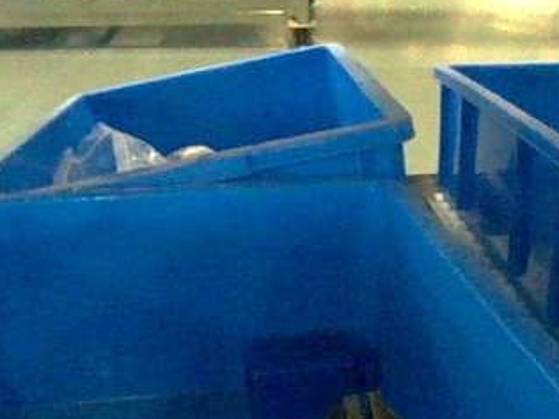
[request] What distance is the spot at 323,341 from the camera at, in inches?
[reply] The camera is separated from the spot at 323,341 by 19.4 in.
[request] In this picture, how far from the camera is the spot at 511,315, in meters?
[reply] The spot at 511,315 sits 0.295 m from the camera.
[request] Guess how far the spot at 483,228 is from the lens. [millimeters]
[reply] The spot at 483,228 lies at roughly 777 mm from the camera.
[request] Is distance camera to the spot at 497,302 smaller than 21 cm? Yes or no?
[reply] No.
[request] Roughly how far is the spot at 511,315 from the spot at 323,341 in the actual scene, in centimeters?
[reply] The actual distance between the spot at 511,315 and the spot at 323,341 is close to 21.4 cm.
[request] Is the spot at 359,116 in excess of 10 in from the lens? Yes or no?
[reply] Yes.
